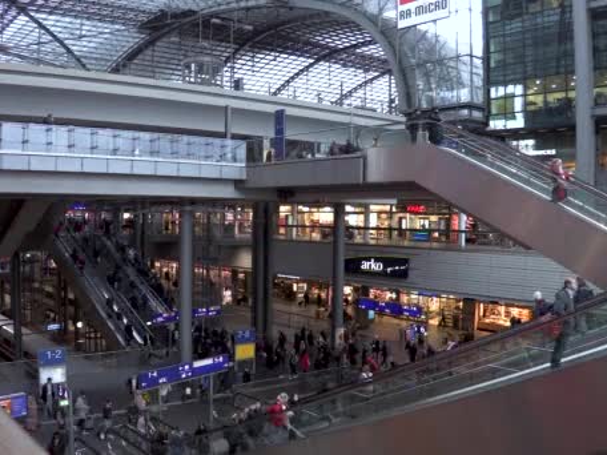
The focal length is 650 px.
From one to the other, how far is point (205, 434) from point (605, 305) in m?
7.96

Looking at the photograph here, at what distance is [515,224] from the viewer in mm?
12137

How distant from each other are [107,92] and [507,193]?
17.8m

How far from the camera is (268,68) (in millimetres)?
64653

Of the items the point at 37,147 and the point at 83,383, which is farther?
the point at 83,383

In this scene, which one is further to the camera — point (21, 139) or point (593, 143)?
point (593, 143)

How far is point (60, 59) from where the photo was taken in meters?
55.9

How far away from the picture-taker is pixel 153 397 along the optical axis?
18.5 meters

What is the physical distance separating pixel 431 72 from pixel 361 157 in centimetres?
1846

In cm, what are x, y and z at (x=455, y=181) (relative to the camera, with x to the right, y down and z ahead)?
(311, -94, 1343)

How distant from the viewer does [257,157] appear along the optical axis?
1975 centimetres

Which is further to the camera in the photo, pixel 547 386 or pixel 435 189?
pixel 435 189

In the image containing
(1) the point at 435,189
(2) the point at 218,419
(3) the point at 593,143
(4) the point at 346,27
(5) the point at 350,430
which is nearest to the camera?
(5) the point at 350,430

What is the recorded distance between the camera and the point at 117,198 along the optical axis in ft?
73.0

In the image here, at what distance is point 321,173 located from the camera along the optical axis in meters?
17.5

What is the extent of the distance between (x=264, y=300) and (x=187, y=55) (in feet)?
120

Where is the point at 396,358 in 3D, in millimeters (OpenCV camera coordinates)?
(3718, 5289, 26306)

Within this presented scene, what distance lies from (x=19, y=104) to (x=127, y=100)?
437 cm

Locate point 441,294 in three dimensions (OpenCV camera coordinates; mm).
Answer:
(6069, 2970, 28931)

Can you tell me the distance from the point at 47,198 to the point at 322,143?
10224 millimetres

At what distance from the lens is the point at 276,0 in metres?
38.9

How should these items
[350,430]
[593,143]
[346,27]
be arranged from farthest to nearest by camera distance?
[346,27], [593,143], [350,430]

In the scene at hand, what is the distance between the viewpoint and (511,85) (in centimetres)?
3791
